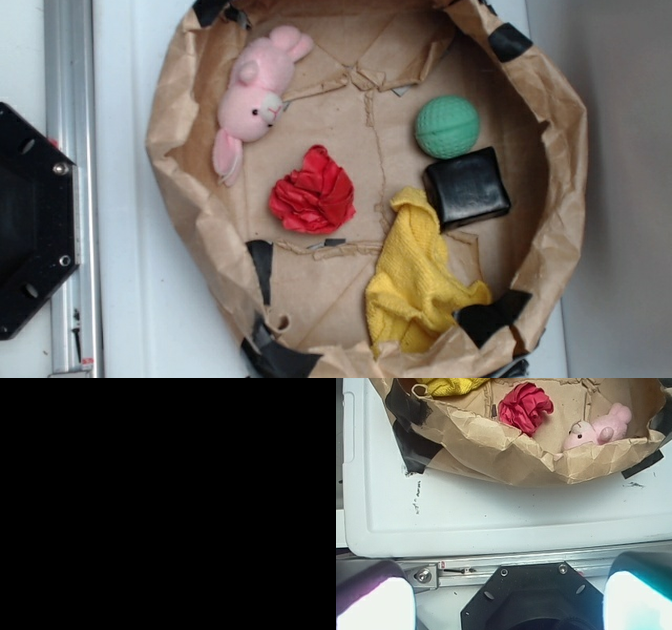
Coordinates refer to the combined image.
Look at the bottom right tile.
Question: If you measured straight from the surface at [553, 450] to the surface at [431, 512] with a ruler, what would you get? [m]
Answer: 0.155 metres.

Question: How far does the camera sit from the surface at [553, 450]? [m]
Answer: 0.297 metres.

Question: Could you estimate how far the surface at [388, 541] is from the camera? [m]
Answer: 0.297 metres.

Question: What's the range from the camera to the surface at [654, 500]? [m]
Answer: 0.296 metres.

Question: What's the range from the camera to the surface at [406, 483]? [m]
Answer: 0.298 metres.

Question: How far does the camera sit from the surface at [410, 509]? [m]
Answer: 0.298 metres.

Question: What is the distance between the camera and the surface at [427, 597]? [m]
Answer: 0.300 metres.

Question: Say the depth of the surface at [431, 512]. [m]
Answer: 0.298 metres.

